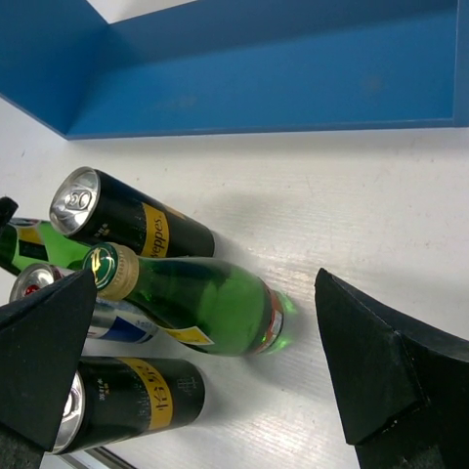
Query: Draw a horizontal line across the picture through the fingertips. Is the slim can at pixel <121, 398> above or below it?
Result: Below
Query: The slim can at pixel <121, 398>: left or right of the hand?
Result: Left
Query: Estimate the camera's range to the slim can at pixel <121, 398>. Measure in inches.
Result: 9.5 in
